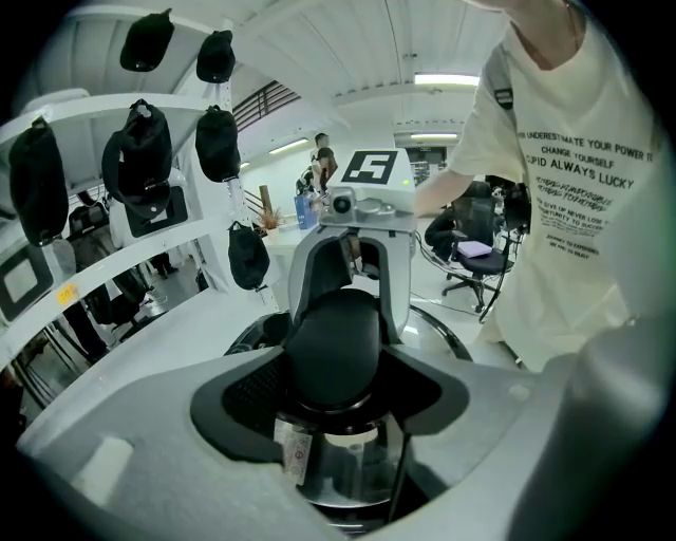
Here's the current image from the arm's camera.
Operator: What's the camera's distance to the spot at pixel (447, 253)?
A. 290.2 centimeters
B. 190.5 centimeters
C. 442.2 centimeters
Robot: B.
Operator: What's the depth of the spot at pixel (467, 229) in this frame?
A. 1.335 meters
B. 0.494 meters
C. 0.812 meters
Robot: A.
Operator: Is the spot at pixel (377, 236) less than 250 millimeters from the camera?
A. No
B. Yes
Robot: B.
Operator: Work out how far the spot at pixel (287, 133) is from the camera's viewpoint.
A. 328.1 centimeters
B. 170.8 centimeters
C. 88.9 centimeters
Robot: A.
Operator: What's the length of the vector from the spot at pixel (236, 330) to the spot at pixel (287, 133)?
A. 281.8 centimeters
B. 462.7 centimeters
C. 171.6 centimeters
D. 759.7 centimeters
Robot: B.
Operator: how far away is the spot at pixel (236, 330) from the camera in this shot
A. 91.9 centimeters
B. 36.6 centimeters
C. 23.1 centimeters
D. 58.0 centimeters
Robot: D.
